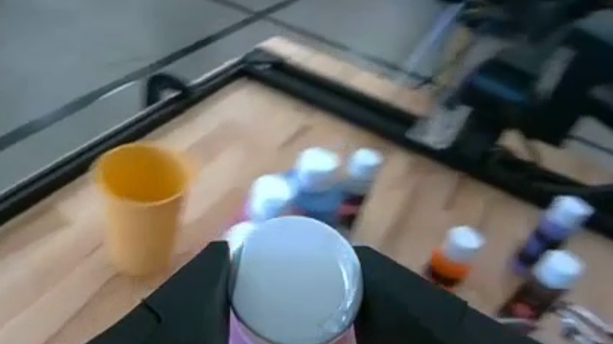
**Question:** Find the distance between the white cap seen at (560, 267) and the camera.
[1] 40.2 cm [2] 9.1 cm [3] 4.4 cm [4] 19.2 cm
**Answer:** [1]

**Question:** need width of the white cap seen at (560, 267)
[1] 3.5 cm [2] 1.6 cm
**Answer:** [1]

